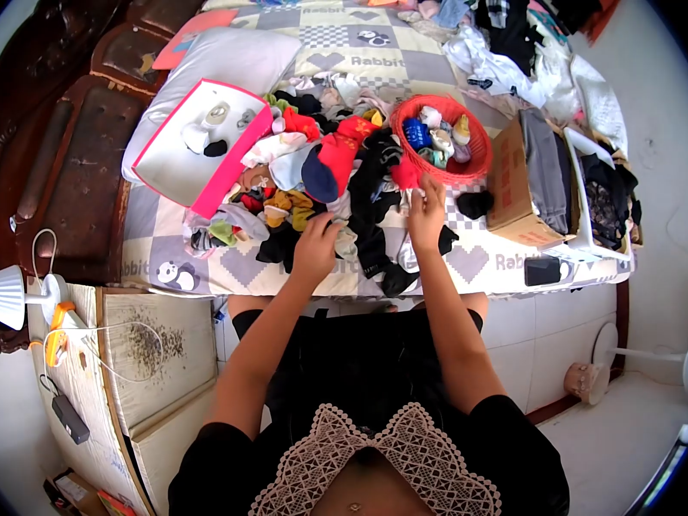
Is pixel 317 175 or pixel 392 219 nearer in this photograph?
pixel 317 175

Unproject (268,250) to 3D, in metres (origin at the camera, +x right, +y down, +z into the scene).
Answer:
(-0.176, -0.018, 0.601)

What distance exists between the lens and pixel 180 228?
0.611 meters

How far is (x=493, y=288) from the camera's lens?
0.654m

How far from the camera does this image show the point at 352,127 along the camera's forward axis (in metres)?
0.592

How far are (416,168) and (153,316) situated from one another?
78.1cm

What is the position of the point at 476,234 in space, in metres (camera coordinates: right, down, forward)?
(0.361, -0.062, 0.655)

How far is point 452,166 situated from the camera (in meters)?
0.683

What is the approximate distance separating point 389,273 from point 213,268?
438mm

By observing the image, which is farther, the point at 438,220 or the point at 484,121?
the point at 484,121

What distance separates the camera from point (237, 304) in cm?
62.8

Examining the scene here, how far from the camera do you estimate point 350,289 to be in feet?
2.079

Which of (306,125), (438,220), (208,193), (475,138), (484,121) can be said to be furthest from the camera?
(484,121)

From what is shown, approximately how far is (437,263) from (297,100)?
567 mm

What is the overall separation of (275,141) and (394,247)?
0.378 meters

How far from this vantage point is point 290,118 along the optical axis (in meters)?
0.592

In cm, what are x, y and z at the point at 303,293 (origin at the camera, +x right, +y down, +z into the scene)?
(-7.2, 6.4, 46.4)

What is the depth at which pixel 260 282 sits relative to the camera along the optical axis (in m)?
0.626

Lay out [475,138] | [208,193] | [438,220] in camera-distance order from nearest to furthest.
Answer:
[438,220], [208,193], [475,138]

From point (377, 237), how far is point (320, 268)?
0.671 ft

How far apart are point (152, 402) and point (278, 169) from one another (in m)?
0.695

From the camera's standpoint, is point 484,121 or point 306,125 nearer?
point 306,125

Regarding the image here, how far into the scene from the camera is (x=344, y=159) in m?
0.558
